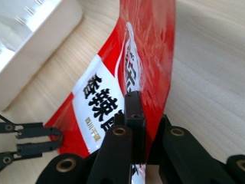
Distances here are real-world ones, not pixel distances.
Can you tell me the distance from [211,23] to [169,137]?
0.17m

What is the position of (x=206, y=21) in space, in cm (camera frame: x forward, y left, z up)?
(18.5, -9.3, 7.8)

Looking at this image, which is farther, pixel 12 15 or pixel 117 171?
pixel 12 15

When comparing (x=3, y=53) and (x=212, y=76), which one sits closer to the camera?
(x=212, y=76)

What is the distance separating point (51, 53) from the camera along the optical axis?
25.7 cm

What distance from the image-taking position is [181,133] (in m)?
0.07

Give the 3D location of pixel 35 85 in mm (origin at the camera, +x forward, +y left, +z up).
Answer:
(259, 137, 10)

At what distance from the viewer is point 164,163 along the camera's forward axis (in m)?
0.07

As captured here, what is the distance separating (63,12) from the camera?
0.23 metres

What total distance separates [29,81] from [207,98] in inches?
10.16

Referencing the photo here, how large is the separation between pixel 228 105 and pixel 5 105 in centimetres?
30.0

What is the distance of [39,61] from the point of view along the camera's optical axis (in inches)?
9.88

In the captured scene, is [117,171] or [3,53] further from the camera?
[3,53]

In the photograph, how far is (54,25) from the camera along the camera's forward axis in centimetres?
23.0

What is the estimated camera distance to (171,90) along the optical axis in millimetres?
177

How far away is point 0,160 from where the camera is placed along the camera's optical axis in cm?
14.6

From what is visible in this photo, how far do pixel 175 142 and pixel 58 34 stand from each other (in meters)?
0.24

